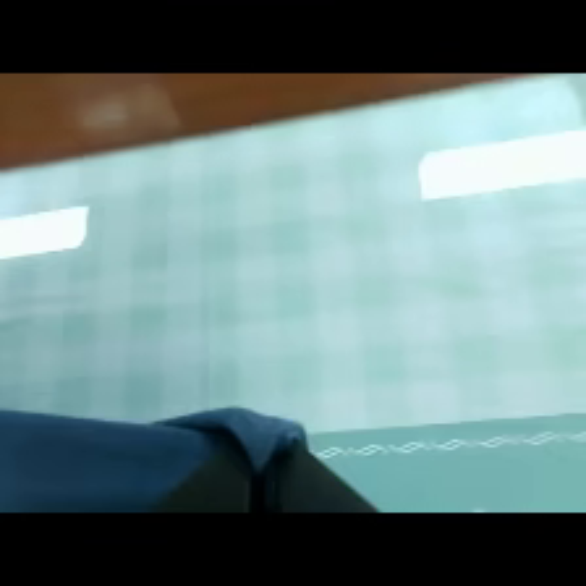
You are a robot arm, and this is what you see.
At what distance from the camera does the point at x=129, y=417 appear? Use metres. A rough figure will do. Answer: 0.59 metres
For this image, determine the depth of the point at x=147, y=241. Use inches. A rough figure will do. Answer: 26 inches
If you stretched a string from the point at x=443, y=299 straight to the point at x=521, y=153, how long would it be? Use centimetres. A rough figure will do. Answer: 18 centimetres
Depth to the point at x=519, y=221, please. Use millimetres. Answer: 576 millimetres
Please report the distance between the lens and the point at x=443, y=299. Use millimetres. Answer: 565 millimetres
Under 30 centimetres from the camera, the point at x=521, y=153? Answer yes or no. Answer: no
